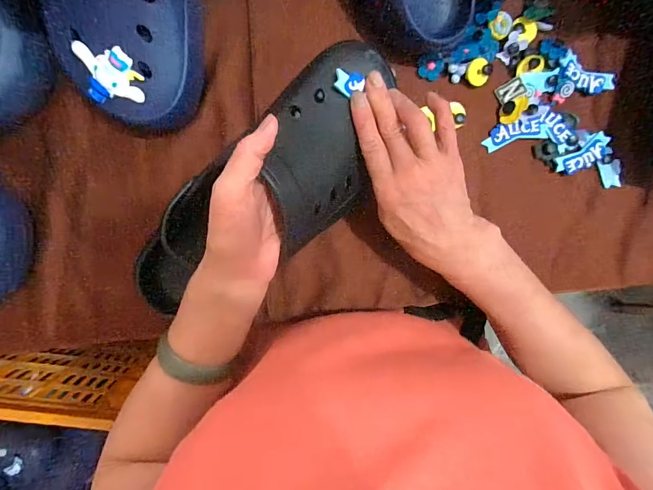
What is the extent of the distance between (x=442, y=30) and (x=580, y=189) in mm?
212

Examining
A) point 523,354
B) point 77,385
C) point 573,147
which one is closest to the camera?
point 523,354

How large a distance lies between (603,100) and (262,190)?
0.35 metres

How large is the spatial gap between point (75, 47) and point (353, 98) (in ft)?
0.69

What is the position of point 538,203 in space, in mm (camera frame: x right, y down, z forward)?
(230, -45, 409)

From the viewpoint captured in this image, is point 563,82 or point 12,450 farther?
point 12,450

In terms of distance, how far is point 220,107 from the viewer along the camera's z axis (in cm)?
35.2

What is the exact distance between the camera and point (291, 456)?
0.662 feet

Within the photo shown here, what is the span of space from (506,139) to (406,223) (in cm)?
15.7

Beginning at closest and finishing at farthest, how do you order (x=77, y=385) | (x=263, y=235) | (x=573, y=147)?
(x=263, y=235) < (x=573, y=147) < (x=77, y=385)

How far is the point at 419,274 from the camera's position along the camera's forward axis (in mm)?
377

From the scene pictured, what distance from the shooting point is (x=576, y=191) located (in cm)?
38.9

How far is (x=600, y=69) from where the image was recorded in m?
0.38

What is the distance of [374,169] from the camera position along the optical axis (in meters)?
0.30

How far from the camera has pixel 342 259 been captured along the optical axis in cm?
37.0

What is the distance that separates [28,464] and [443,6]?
1.01m

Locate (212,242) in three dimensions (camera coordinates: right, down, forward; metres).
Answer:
(-0.078, -0.002, 0.262)

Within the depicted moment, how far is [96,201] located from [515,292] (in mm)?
379

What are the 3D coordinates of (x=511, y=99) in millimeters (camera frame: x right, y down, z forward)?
(177, -139, 361)

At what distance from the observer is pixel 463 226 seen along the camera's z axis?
0.949ft

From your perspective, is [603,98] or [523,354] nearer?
[523,354]

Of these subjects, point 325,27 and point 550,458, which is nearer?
point 550,458

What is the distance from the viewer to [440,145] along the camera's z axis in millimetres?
298
